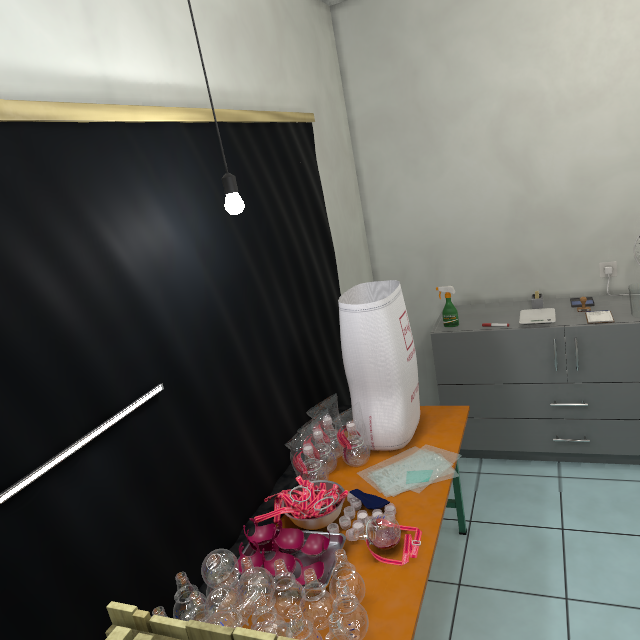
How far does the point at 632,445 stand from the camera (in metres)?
2.658

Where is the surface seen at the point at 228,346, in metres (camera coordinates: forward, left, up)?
(1.778, 0.303, -0.088)

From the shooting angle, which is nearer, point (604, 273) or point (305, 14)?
point (305, 14)

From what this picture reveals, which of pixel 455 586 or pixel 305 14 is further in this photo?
pixel 305 14

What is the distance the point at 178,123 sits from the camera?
1.608 m

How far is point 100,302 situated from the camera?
1.294 m

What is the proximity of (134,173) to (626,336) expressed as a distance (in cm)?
225.6

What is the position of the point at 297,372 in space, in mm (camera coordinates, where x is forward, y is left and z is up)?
(2249, 94, -220)

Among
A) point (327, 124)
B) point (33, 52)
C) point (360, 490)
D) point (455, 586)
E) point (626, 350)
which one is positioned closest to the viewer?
point (33, 52)

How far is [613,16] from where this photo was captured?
8.280ft

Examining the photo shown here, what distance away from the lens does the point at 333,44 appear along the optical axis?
2.978 m

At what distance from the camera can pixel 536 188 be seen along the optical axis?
2879 mm

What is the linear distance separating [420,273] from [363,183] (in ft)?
2.102

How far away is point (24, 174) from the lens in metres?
1.125

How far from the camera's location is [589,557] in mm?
2213

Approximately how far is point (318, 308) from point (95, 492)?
4.692 ft

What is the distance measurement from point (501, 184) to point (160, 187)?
6.742ft

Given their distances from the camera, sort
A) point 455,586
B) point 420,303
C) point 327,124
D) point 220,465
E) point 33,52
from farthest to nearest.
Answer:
point 420,303
point 327,124
point 455,586
point 220,465
point 33,52

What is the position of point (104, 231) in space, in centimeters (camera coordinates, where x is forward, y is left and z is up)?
(130.9, 52.6, 21.6)

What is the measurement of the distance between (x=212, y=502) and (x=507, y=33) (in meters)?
2.595

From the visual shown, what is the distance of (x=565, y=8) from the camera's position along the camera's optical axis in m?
2.580

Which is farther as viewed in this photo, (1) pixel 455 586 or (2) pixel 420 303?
(2) pixel 420 303

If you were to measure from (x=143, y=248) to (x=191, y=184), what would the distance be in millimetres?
314
